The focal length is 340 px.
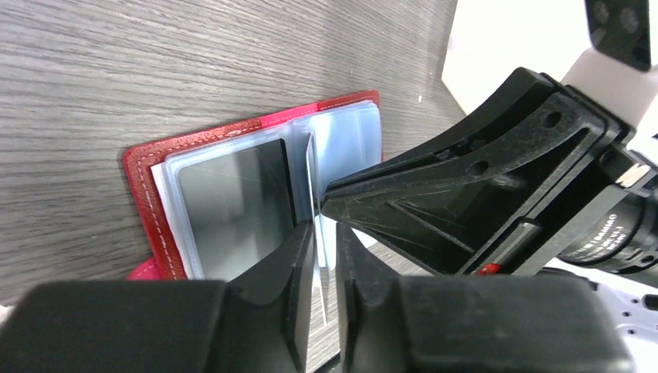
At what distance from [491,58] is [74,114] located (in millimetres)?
292

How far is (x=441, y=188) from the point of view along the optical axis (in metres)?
0.156

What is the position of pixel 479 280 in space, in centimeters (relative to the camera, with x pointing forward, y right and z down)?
(3.4, 1.5, 1.0)

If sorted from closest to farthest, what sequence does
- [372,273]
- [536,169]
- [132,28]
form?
1. [372,273]
2. [132,28]
3. [536,169]

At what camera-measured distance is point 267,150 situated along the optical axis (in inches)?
6.19

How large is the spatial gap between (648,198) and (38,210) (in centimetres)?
24.0

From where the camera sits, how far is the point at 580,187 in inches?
5.44

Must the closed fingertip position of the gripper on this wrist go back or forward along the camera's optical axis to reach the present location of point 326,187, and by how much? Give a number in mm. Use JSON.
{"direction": "forward", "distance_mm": 40}

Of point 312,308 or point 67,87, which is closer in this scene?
point 67,87

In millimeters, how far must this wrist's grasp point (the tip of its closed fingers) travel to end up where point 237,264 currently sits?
42

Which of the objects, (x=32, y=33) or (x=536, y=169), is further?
(x=536, y=169)

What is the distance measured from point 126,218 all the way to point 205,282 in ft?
0.329

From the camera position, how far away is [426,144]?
177 millimetres

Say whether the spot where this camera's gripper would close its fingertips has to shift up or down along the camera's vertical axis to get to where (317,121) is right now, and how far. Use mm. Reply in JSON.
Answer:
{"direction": "up", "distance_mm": 53}

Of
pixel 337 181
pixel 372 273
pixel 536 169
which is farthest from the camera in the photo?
pixel 337 181

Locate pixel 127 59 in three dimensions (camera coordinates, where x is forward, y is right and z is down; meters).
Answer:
(0.109, -0.066, -0.042)

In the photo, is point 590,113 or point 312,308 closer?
point 590,113

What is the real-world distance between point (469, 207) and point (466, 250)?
2.2cm

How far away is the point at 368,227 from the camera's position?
0.584ft

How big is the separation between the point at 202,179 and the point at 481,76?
0.827ft

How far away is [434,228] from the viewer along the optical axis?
0.546 feet

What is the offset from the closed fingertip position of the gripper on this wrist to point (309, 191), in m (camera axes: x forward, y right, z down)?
(0.026, -0.007, -0.016)

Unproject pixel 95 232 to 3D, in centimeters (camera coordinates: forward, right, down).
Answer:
(11.0, -7.7, 1.5)

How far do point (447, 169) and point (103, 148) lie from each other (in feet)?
0.446

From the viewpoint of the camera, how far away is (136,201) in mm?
117

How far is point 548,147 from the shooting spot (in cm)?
12.7

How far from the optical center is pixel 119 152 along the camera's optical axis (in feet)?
0.366
